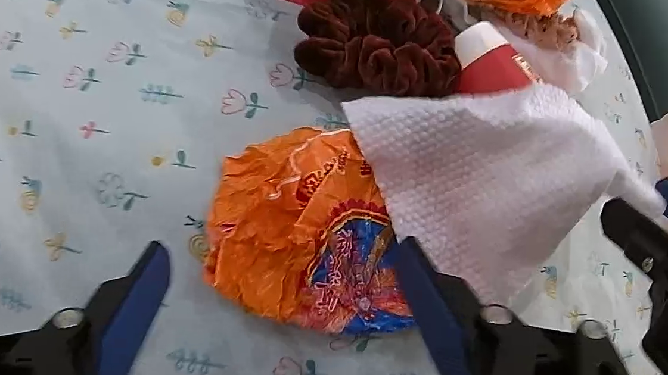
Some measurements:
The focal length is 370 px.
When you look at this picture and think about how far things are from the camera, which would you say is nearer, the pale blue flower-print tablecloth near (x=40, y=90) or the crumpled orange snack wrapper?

the crumpled orange snack wrapper

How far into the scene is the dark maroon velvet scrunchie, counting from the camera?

17.4 centimetres

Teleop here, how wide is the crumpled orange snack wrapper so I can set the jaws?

8.4 centimetres

